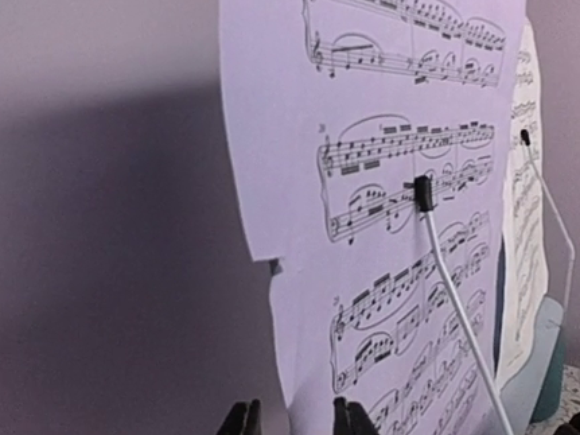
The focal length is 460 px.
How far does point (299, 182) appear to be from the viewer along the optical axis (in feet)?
0.35

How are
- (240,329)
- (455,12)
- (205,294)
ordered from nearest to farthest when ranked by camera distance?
1. (455,12)
2. (205,294)
3. (240,329)

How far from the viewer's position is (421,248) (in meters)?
0.17

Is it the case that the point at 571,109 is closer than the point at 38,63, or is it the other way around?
the point at 38,63

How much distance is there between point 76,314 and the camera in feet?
1.73

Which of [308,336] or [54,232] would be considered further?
[54,232]

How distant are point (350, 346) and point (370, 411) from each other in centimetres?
2.9

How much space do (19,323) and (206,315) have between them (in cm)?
27.5

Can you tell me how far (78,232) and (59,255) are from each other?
0.04m

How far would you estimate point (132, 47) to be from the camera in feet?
1.70

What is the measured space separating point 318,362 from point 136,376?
56.0cm

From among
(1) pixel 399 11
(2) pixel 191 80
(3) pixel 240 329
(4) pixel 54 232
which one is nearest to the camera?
(1) pixel 399 11

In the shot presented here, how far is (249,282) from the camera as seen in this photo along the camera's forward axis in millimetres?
713

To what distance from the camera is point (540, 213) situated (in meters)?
0.39

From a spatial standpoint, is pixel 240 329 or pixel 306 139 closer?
pixel 306 139

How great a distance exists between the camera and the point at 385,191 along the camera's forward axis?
0.14 metres

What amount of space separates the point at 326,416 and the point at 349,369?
0.053 ft

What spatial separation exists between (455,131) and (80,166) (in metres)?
0.45

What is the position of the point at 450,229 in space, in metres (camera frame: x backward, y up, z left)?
(-0.188, -0.006, -0.068)

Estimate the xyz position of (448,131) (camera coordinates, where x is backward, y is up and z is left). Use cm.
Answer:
(-18.0, 3.5, -6.6)

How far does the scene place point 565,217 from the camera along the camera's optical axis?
0.83m

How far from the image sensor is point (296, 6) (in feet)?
0.34

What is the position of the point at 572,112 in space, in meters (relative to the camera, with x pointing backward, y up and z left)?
(-0.750, 0.194, -0.543)
